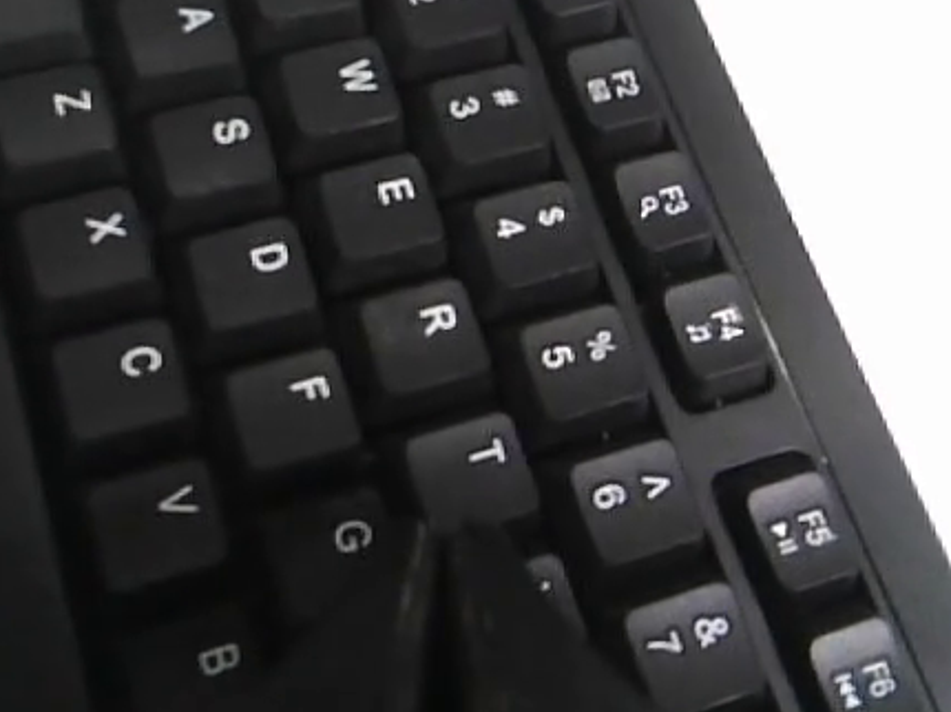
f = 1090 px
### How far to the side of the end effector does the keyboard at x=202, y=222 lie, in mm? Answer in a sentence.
The side offset from the fingertips to the keyboard works out to 30 mm to the left.

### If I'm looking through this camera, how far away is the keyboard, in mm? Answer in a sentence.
The distance between the lens and the keyboard is 143 mm.

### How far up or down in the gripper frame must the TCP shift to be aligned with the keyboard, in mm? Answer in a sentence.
In the wrist camera image, the vertical offset of the keyboard from the gripper's pointing line is 39 mm up.

